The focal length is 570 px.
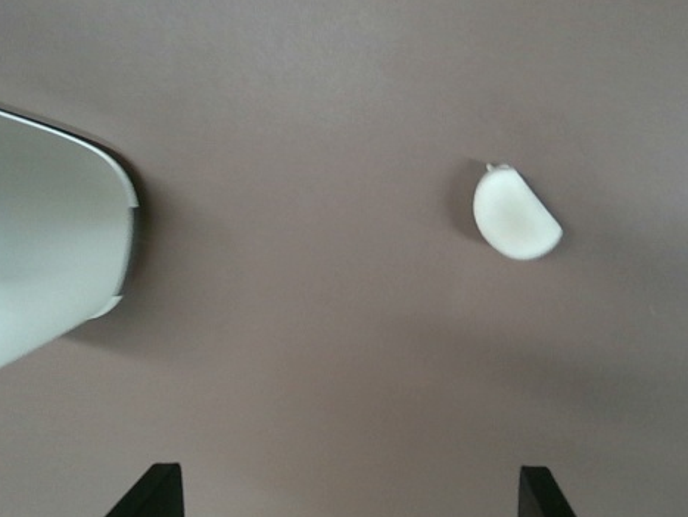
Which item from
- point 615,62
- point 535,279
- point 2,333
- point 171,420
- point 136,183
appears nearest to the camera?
point 2,333

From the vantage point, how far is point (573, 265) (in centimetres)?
39.8

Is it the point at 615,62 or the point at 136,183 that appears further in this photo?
the point at 136,183

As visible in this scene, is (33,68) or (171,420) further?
(171,420)

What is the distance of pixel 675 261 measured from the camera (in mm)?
387

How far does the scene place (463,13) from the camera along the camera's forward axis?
37.3cm

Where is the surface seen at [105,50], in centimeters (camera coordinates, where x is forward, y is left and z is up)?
(41.4, 16.5, 14.4)

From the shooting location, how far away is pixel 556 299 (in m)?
0.41

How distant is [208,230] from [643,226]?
313 mm

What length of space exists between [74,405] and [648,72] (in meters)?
0.51

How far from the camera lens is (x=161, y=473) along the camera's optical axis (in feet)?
0.47

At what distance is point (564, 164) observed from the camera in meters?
0.38

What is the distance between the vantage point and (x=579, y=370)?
41.5 centimetres

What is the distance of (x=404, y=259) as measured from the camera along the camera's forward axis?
0.42 m

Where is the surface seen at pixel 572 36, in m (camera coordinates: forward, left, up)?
(0.365, -0.148, 0.144)

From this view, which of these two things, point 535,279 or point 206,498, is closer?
point 535,279

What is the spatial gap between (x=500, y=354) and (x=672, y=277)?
13.4cm

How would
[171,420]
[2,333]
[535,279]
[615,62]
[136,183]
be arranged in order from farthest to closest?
1. [171,420]
2. [136,183]
3. [535,279]
4. [615,62]
5. [2,333]

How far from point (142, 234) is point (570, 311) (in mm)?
324

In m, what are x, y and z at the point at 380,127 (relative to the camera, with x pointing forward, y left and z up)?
(0.397, -0.026, 0.090)

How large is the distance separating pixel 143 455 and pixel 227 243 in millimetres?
205

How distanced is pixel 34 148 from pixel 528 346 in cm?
36.1

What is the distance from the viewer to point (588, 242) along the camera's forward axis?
1.291 ft
